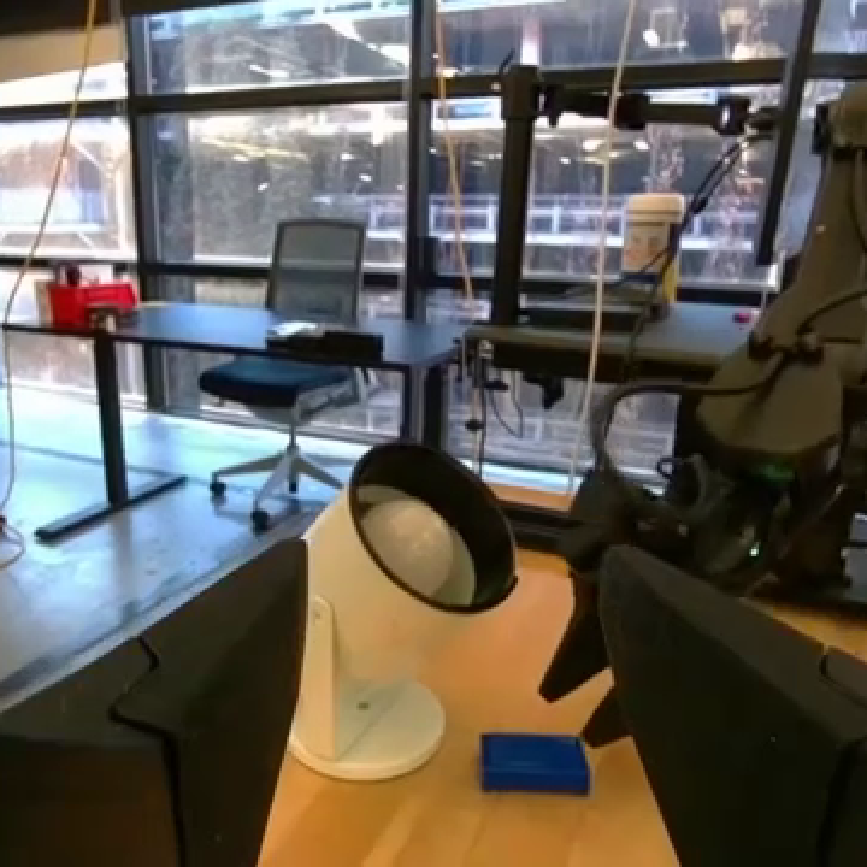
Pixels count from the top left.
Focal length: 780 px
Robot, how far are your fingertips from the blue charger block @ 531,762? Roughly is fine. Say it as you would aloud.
Thirty-nine centimetres
